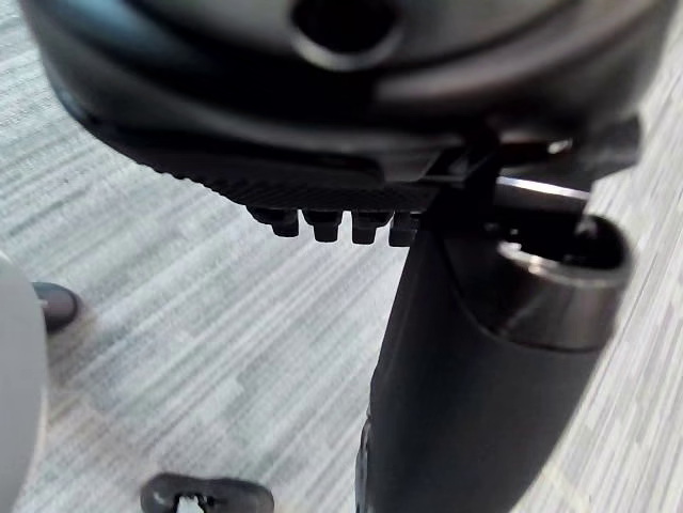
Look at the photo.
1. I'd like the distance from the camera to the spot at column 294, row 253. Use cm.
That's 56.9 cm.
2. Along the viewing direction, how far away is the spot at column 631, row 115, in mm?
Estimated at 74 mm.
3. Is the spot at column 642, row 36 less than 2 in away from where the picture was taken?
no
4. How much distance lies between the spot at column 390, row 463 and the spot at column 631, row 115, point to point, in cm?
Looks like 9.5 cm.
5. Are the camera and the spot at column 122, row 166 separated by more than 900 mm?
no
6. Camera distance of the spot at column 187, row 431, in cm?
Approximately 47.0 cm.
